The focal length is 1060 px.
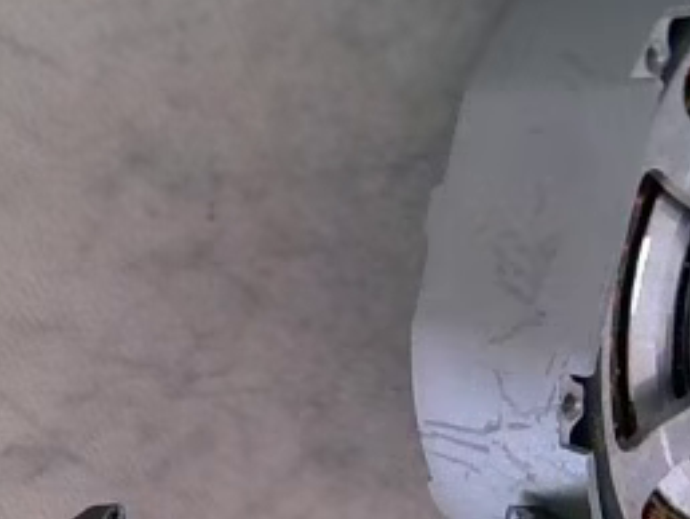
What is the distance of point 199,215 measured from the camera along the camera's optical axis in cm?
13.5

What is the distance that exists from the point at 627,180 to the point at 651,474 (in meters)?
0.034

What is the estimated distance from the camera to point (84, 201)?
0.127 meters

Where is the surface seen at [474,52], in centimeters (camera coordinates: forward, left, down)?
(14.9, -1.7, -2.7)

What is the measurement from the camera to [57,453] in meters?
0.129

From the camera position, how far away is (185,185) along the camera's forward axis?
0.133 metres

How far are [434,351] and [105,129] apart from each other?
0.048 metres

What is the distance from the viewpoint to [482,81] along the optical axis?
13.7cm

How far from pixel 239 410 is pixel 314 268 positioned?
2.2 centimetres

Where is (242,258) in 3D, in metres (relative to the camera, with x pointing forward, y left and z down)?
(0.138, 0.014, 0.000)

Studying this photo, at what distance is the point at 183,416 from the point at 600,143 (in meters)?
0.062

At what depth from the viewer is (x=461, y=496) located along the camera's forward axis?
13.1 cm

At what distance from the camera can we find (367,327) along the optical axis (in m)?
0.149

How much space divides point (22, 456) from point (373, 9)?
0.237ft

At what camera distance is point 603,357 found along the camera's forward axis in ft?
0.365

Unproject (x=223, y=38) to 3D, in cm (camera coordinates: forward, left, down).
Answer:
(13.3, 1.5, -2.7)

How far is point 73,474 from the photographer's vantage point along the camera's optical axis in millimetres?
130

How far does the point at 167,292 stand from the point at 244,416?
2.1 cm
